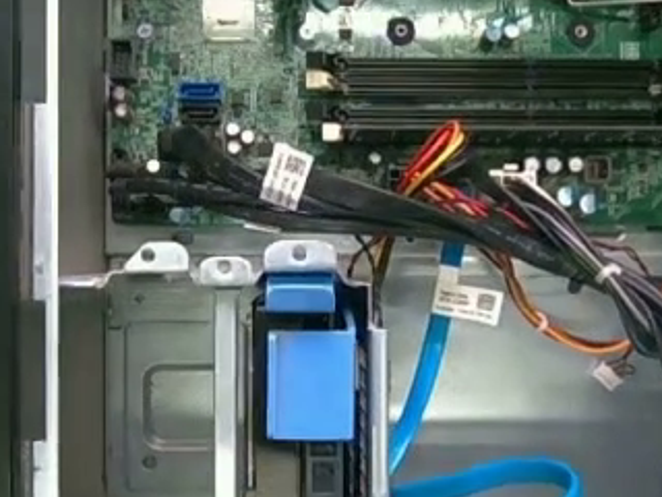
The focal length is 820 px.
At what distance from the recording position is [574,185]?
1.113 ft

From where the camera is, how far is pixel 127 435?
0.35 meters

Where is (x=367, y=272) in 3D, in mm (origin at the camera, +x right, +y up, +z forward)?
(13, -8, 293)

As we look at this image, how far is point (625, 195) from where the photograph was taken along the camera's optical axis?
1.132 ft

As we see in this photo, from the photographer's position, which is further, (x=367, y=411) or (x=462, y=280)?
(x=462, y=280)

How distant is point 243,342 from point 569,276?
13.7 centimetres

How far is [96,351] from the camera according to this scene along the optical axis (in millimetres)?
325

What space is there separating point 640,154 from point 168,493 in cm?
24.4

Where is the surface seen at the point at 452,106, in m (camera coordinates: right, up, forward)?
(0.048, 0.057, 0.333)

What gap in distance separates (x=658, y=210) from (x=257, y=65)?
17.7 centimetres

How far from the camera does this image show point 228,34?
13.26 inches

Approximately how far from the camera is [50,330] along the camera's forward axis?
7.24 inches

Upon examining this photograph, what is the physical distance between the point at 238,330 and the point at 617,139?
20.4 centimetres

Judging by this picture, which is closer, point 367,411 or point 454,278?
point 367,411

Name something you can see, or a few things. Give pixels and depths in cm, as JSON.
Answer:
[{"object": "drive cage", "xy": [174, 411], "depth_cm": 34.8}]

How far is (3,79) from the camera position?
178 millimetres

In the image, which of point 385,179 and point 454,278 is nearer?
point 454,278

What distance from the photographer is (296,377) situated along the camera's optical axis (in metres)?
0.20
